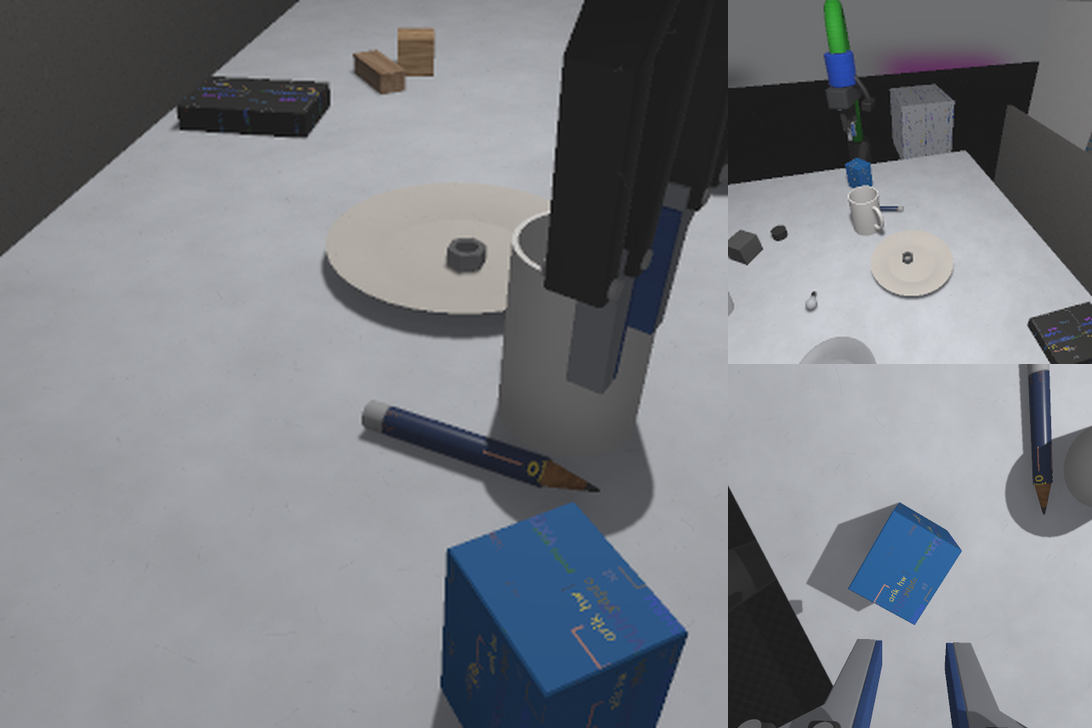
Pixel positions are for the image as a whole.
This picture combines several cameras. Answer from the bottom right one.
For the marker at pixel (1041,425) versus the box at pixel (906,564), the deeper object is the marker.
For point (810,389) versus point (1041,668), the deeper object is point (1041,668).
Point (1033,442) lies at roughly 25 cm from the camera.
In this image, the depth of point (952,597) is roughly 29 cm.
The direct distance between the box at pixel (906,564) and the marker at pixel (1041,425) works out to 17 cm.
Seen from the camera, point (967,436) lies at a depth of 26 cm.
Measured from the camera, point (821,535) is 28 cm away.
